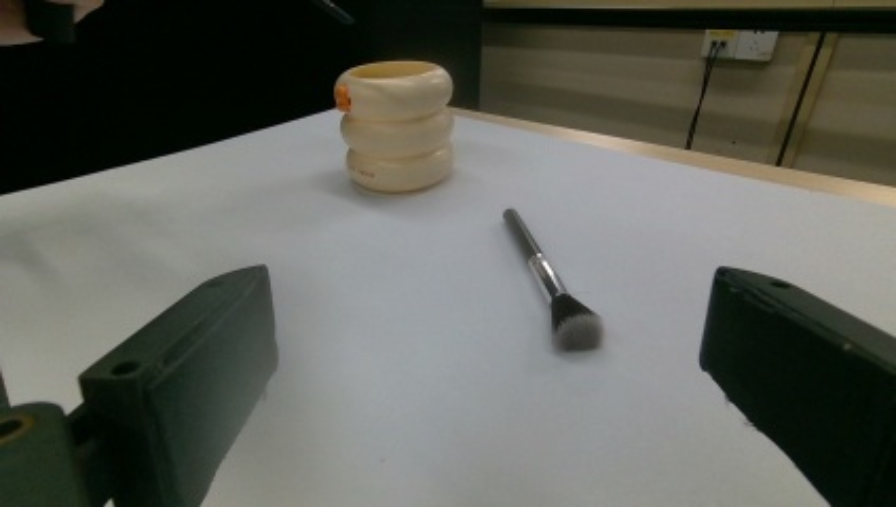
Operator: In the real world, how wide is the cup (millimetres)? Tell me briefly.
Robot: 95mm or so.
